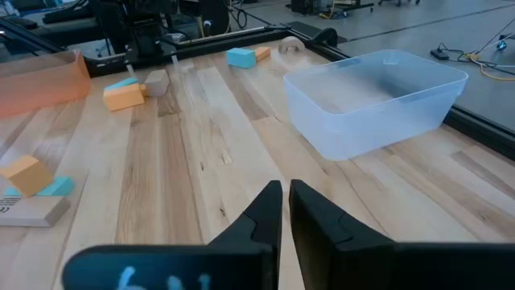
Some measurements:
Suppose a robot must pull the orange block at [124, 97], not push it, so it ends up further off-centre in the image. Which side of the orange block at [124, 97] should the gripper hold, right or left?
left

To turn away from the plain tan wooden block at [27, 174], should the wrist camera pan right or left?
right

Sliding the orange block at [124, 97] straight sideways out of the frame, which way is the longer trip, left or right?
right

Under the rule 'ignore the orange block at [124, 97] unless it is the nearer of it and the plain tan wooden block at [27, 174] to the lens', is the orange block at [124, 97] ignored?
yes

